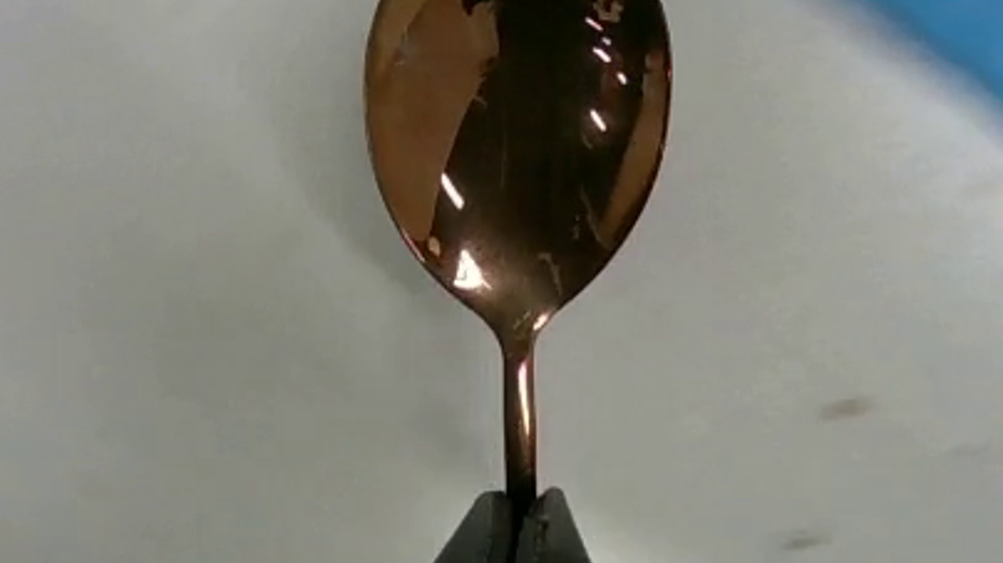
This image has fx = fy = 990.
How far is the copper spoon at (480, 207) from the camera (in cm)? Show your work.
Real size: about 3.3 cm
Edge pixels: (388, 207), (641, 207)
Size in the image = 641 - 388 = 253 px
Depth = focal length * real size / size in the image = 990 * 3.3 / 253 = 12.9 cm
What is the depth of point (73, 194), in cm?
18.9
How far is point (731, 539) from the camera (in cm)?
19.5
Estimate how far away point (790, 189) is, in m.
0.180
